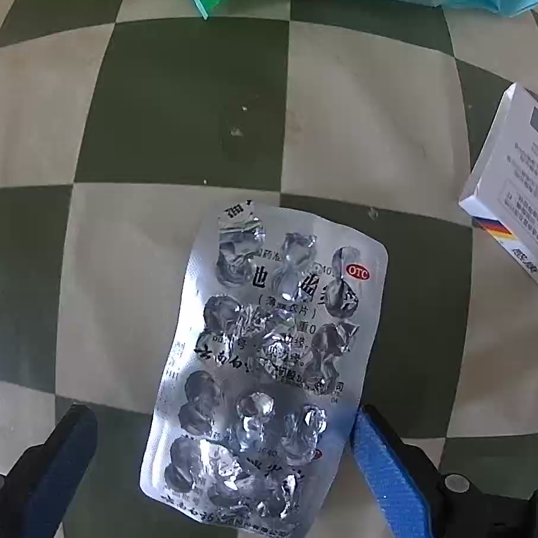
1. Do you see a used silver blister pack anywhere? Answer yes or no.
yes
